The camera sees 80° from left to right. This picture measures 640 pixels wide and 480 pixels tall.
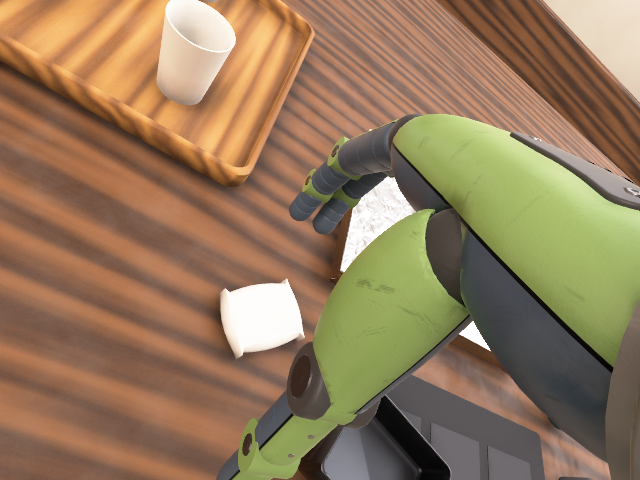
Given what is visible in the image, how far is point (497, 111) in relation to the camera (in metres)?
1.046

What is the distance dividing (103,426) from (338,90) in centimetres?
59.3

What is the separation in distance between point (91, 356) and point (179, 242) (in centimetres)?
13.2

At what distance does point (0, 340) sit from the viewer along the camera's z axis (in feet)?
0.944

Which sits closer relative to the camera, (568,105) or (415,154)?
(415,154)

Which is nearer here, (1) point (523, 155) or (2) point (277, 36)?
(1) point (523, 155)

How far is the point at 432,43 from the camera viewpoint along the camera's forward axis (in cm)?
100.1

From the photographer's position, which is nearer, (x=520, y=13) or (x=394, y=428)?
(x=394, y=428)

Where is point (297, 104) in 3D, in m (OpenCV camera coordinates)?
(-0.035, -0.213, 0.595)

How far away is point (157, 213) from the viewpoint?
0.397m

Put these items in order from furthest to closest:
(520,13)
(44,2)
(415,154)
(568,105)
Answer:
(568,105)
(520,13)
(44,2)
(415,154)

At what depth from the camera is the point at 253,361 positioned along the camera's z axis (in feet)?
1.264

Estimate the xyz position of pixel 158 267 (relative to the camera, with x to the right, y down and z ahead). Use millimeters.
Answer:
(-160, 27, 374)

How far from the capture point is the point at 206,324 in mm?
376

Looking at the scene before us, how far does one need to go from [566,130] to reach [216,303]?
1.419 m

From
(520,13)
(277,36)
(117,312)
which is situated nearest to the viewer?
(117,312)

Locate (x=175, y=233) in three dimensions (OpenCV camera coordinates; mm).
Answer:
(-152, -7, 398)

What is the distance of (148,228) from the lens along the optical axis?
0.385 metres

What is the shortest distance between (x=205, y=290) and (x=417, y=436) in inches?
10.38

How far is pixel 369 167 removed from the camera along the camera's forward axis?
0.153m

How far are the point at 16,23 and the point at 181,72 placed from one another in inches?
6.63

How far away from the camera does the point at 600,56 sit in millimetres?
2058

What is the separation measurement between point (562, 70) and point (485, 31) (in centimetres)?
41.0
